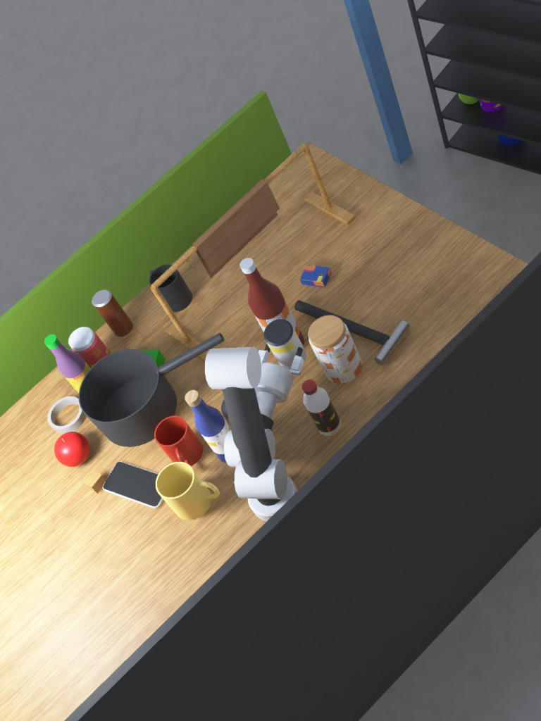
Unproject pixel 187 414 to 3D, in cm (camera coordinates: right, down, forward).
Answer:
(-19.2, 12.5, 238.5)

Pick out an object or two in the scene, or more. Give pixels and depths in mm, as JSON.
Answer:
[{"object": "bottle", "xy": [320, 408], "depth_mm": 2144}, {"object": "hammer", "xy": [363, 331], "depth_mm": 2328}]

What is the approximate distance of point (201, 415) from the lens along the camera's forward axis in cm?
214.1

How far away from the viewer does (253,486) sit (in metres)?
2.07

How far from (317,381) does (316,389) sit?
0.654ft

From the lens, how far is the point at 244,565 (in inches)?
76.05

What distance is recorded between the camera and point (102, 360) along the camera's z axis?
94.95 inches

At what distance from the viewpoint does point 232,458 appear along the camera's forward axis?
84.74 inches

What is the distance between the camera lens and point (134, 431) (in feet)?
7.64

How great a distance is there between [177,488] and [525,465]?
2.863 ft

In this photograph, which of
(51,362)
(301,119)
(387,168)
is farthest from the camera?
(301,119)

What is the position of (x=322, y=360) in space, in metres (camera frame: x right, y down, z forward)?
(0.112, 0.001, 2.231)

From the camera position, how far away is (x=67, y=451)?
234.6 cm

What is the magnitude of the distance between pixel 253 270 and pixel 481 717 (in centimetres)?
128.2

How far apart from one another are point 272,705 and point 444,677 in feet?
1.86

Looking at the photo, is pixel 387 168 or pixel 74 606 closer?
pixel 74 606

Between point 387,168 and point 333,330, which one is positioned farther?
point 387,168

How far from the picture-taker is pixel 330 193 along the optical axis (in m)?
2.64
